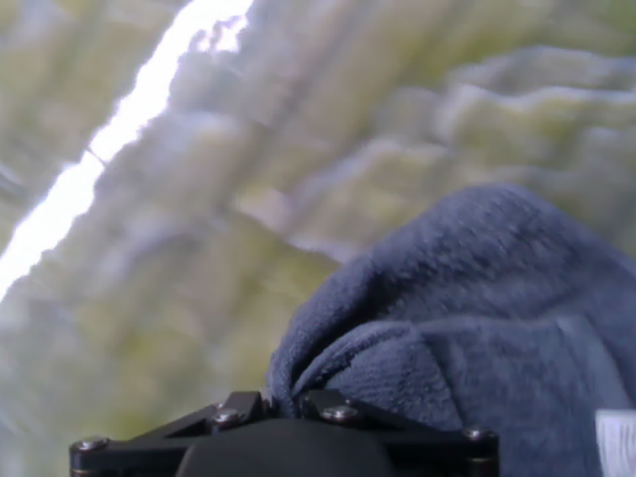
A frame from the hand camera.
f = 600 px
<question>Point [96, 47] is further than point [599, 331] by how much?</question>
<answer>That's about 78 mm.</answer>
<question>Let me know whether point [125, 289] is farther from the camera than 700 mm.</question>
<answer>nope</answer>
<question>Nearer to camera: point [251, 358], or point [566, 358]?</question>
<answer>Pretty sure it's point [566, 358].</answer>
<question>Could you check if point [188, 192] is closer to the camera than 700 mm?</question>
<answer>yep</answer>
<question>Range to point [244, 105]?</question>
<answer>Approximately 320 mm.</answer>
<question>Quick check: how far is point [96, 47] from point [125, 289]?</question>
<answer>It's about 138 mm.</answer>
